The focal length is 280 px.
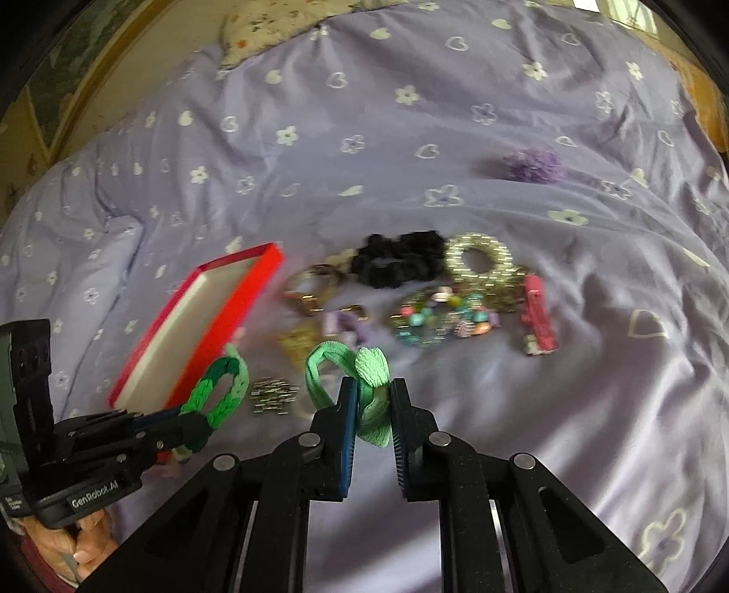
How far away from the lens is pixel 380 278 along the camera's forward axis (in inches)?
9.33

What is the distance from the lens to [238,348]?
0.853ft

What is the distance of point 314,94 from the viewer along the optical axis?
42.2 centimetres

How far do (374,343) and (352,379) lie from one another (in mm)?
94

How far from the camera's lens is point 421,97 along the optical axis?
38.5 cm

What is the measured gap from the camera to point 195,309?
36.9cm

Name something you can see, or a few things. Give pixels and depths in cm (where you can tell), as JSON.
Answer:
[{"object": "pink clip", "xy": [537, 314], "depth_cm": 16.2}, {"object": "light green hair tie", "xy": [371, 365]}, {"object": "gold spiral tie", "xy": [478, 255]}]

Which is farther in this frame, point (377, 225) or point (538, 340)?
point (377, 225)

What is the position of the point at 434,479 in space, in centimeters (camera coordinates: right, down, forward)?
(1.8, 4.7, 6.7)

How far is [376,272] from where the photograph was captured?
23.7 cm

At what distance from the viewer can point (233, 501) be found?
5.7cm

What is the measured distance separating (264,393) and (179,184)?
0.618 m

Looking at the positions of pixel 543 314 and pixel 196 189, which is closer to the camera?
pixel 543 314

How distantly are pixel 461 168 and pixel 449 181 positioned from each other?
4.6 cm

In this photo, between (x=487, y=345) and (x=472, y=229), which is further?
(x=472, y=229)

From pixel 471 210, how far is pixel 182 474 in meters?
0.360

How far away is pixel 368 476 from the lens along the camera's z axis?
134 millimetres

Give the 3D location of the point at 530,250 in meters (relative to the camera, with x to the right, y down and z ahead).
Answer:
(0.135, -0.053, 0.205)
